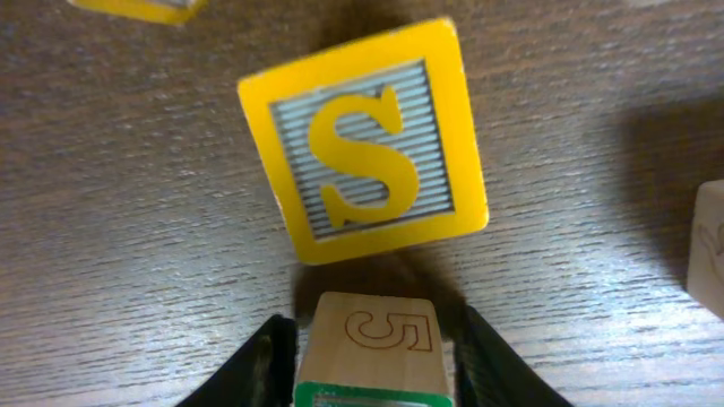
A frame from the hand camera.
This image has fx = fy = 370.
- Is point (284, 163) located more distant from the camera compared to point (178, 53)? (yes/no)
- No
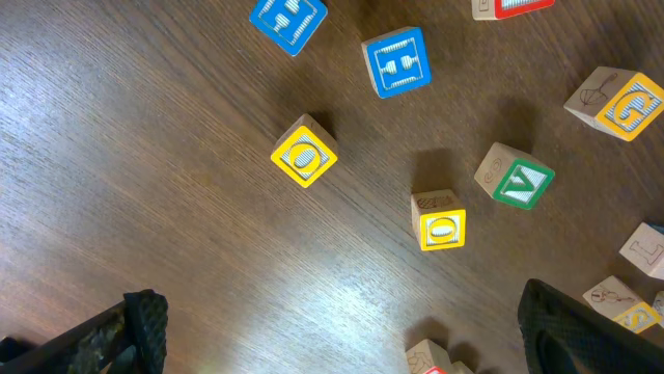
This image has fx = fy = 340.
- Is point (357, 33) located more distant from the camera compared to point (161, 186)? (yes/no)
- No
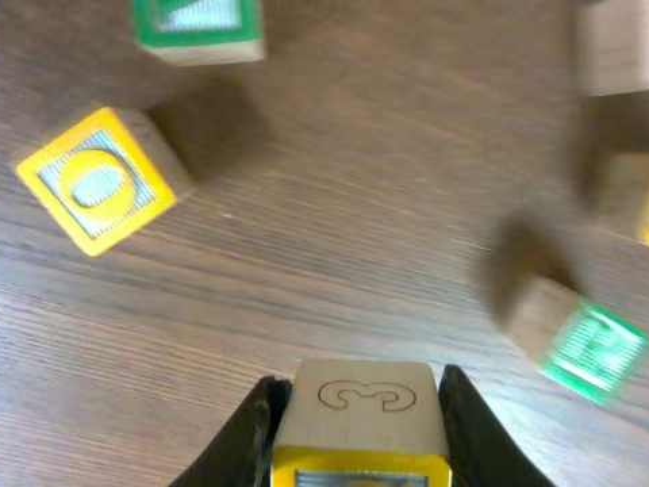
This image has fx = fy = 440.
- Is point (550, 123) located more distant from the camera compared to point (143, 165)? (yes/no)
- Yes
